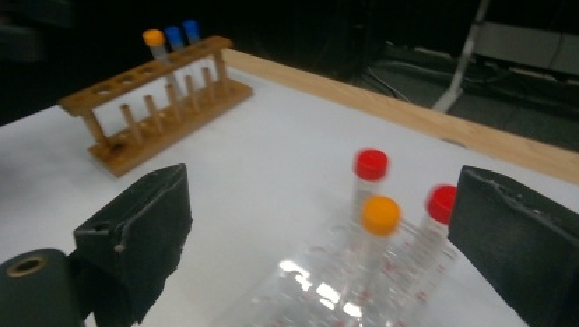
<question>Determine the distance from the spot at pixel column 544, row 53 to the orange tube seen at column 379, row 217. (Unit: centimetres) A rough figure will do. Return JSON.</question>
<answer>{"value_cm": 164}</answer>
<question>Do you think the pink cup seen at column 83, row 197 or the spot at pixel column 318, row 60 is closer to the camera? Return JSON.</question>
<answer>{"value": null}</answer>
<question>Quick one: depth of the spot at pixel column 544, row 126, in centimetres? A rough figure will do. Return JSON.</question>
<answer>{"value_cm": 141}</answer>
